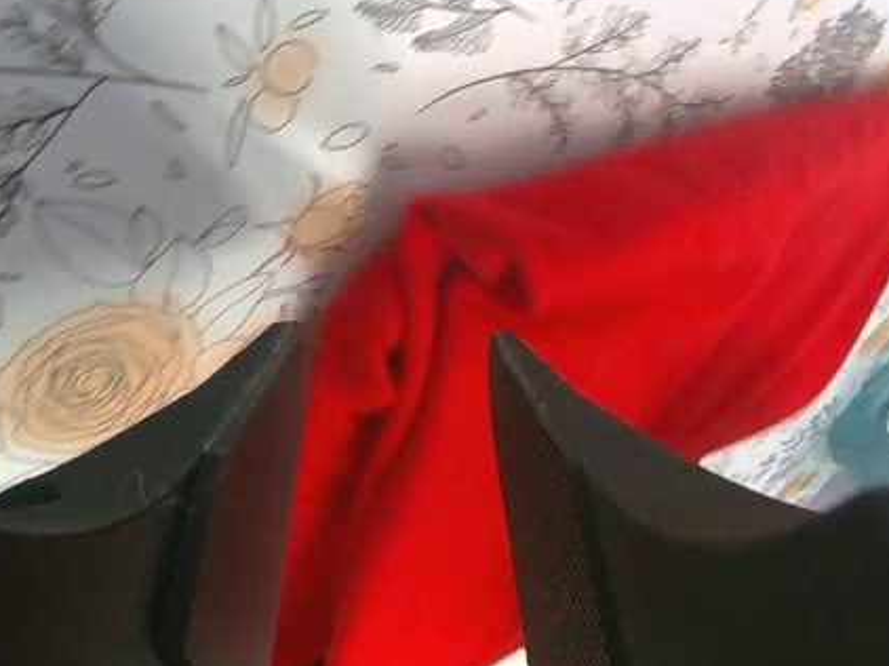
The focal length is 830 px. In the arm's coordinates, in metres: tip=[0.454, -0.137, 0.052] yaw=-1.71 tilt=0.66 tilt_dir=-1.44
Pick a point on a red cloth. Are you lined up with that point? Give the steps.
Red cloth: at (698, 275)
Going straight down, the gripper lands at: (293, 245)
Gap right in the picture ~ 0.096 m
Gap up in the picture ~ -0.033 m
Picture right, in the arm's axes = (cos(yaw), sin(yaw)) = (cos(-1.71), sin(-1.71)) = (-0.139, -0.990)
Picture up, in the arm's axes = (-sin(yaw), cos(yaw)) = (0.990, -0.139)
Move = gap right * picture right + gap up * picture up = 0.096 * (-0.139, -0.990) + (-0.033) * (0.990, -0.139) = (-0.046, -0.090) m
Goal = tip + move = (0.454, -0.137) + (-0.046, -0.090) = (0.408, -0.227) m
Length of the move = sqrt((-0.046)**2 + (-0.090)**2) = 0.101 m
Lined up (within 0.02 m)? 0.101 >= 0.02, so no
